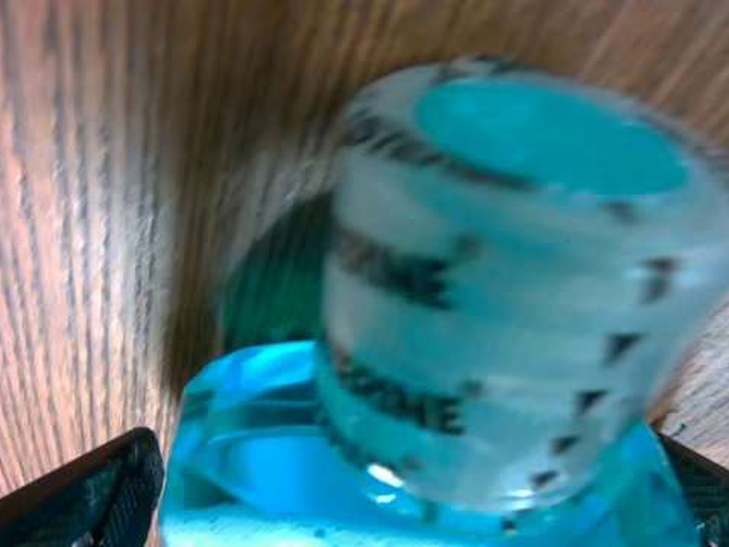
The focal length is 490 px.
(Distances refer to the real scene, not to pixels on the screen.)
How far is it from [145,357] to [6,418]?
4.8 cm

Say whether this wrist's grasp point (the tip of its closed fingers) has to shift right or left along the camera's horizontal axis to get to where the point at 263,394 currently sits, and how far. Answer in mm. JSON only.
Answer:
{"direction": "left", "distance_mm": 22}

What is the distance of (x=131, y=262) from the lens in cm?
7.9

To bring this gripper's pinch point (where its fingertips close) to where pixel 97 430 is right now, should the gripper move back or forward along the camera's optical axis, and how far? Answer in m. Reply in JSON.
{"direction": "forward", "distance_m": 0.019}

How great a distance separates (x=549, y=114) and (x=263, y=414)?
0.056 m

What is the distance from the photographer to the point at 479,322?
0.050 m

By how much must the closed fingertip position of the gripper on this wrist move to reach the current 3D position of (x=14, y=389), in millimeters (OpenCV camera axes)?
(-79, -10, 12)

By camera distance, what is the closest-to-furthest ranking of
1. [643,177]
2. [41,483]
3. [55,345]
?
[643,177] → [41,483] → [55,345]

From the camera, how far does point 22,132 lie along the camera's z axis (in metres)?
0.067

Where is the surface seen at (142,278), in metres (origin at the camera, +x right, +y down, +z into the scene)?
(-0.035, 0.001, 0.081)

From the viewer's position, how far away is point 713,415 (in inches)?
3.33

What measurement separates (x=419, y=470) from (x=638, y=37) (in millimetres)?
55

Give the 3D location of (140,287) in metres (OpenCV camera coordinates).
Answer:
(-0.036, 0.002, 0.082)

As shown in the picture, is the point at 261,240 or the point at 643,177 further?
the point at 261,240

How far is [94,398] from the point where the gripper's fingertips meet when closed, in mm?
63

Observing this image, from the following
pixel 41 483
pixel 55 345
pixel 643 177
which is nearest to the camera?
pixel 643 177

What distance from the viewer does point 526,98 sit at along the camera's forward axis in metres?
0.052

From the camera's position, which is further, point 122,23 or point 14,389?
point 14,389

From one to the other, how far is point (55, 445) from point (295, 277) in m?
0.087

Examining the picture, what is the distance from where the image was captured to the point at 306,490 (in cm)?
6.6

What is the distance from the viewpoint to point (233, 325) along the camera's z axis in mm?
85

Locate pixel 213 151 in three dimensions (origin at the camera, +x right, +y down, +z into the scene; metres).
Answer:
(-0.019, -0.016, 0.064)

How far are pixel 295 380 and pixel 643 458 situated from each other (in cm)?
5.6

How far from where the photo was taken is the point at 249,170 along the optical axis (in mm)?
65

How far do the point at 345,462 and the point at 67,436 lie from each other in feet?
0.276

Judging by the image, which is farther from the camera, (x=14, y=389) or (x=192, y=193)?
(x=14, y=389)

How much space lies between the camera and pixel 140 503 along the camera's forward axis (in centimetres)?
9.0
